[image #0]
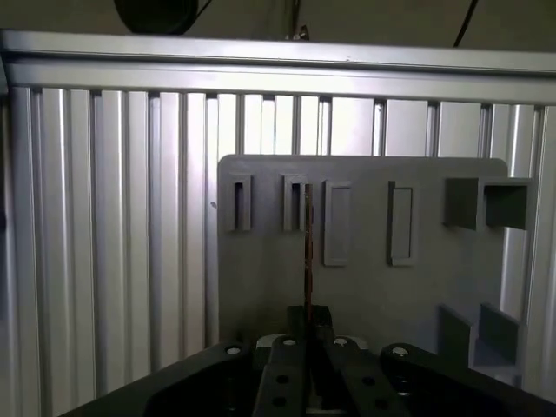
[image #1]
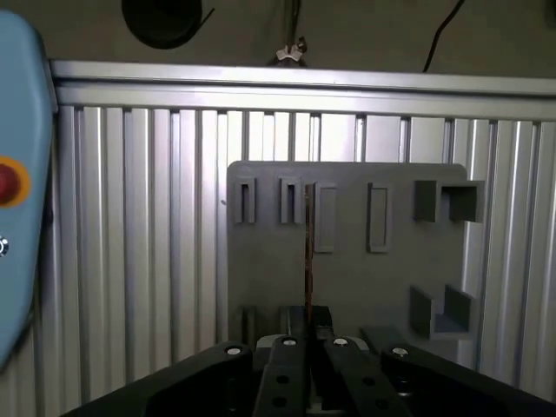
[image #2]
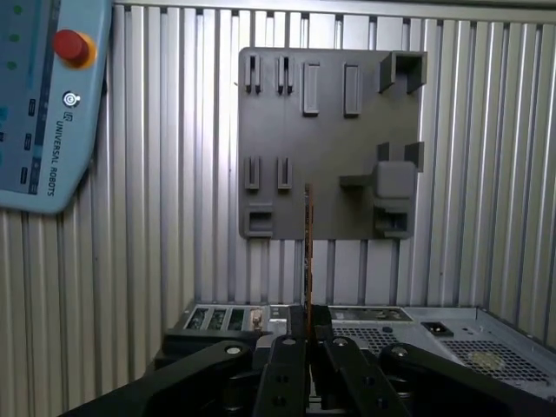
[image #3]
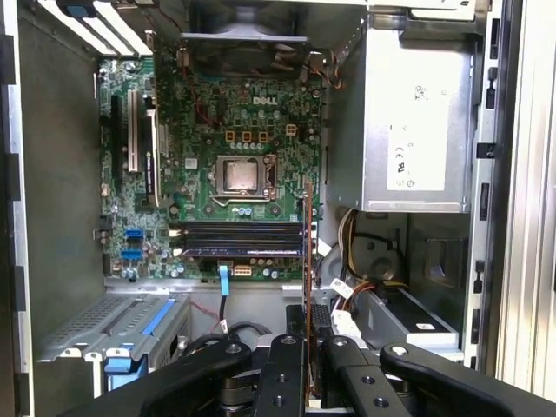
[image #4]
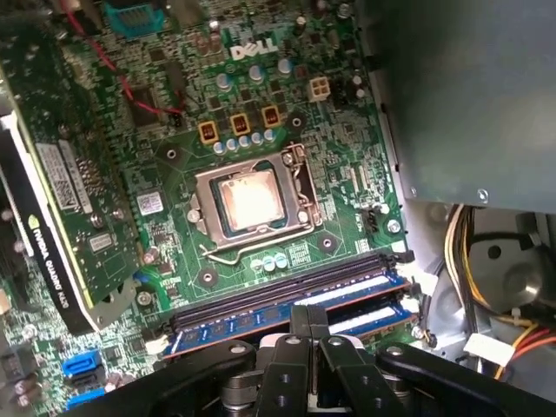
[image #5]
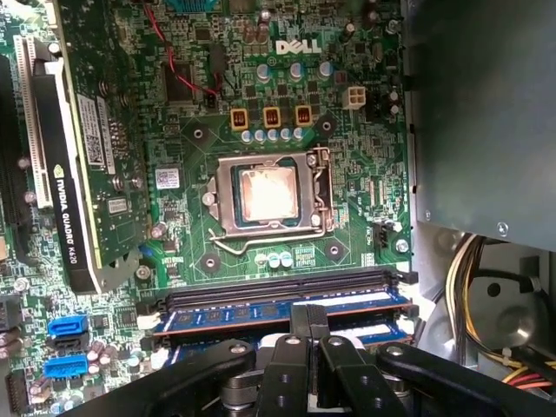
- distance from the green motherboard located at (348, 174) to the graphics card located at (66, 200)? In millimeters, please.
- approx. 148 mm
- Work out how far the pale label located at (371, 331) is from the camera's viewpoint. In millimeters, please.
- approx. 193 mm
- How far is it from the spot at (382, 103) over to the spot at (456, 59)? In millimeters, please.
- approx. 45 mm
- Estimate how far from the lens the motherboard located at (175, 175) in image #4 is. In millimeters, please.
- approx. 198 mm
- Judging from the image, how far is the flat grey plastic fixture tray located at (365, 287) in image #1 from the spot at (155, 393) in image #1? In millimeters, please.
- approx. 239 mm
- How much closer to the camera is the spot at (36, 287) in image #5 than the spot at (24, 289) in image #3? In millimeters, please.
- 43 mm
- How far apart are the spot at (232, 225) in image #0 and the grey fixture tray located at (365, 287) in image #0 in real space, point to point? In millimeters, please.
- approx. 103 mm
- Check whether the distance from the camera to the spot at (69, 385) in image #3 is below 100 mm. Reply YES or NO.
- NO
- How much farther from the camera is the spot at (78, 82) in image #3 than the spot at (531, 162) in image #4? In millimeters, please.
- 220 mm
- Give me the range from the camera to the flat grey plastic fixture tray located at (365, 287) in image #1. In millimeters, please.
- approx. 297 mm
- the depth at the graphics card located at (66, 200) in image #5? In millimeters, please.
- approx. 126 mm
